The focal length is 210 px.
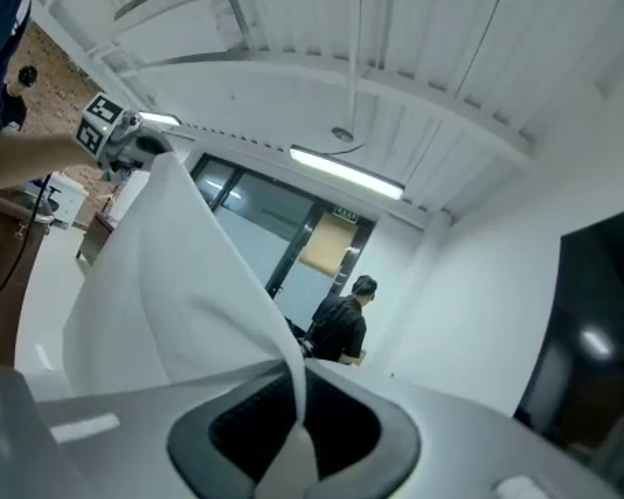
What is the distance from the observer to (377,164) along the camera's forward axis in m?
2.262

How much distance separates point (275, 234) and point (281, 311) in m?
1.161

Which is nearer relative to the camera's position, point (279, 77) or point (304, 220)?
point (279, 77)

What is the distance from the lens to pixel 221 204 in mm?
3390

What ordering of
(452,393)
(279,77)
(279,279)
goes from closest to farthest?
(452,393)
(279,77)
(279,279)

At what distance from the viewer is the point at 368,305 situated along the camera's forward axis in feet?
7.868

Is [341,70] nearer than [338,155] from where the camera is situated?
Yes

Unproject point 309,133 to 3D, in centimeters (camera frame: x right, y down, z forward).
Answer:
(-1.7, -141.1, 232.0)

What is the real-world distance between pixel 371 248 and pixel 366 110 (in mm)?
1585

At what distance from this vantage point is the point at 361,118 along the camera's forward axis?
1.756 m

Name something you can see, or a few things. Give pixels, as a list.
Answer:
- cloth (178,286)

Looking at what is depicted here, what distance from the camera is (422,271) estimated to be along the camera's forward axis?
7.157 ft

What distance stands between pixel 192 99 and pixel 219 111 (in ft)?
1.687

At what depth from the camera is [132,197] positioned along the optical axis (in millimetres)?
3135

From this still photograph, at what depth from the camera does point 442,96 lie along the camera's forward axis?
1133 millimetres

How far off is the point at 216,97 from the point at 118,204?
2.950 meters

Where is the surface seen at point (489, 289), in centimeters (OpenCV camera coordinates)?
(112.5, 23.9, 106.6)

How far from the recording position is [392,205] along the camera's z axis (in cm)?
262.7
